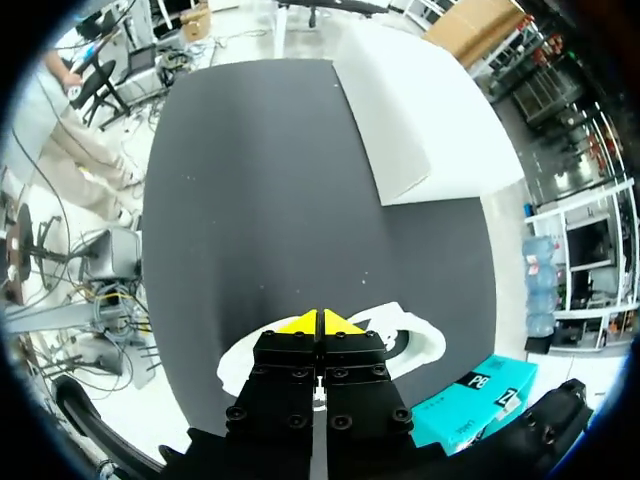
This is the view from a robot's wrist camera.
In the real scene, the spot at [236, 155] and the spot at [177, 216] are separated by 13.6 cm, point to point.
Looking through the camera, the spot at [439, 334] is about 20.8 cm away.
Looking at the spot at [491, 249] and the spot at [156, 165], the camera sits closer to the spot at [156, 165].
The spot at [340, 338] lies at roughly 8.5 cm from the camera.
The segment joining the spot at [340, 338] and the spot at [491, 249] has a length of 50.9 cm.
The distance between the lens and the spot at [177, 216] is 27.3 cm.
